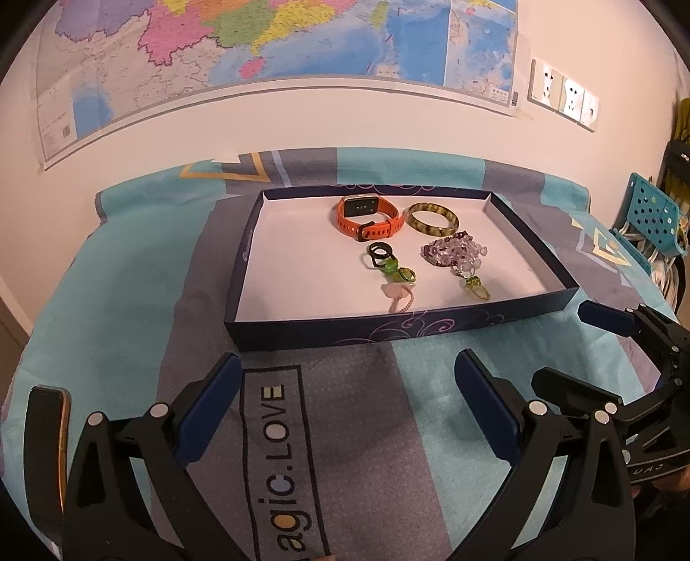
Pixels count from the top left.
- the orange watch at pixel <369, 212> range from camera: 0.294 m
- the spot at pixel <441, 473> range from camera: 0.112 m
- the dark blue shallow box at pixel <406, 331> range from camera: 0.171 m
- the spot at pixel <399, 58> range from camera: 0.272 m
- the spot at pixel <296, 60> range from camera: 0.261 m
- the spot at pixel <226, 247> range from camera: 0.247 m
